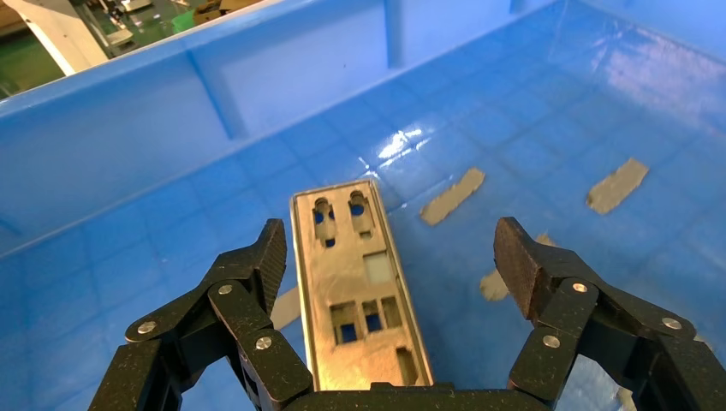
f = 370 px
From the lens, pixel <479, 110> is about 30 centimeters away.
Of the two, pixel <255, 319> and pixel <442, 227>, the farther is pixel <442, 227>.
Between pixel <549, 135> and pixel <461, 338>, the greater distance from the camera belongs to pixel <549, 135>.
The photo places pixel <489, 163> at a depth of 26 centimeters.
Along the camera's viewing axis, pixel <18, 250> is 25 centimeters out.
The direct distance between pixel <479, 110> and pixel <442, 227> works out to 12 centimeters.
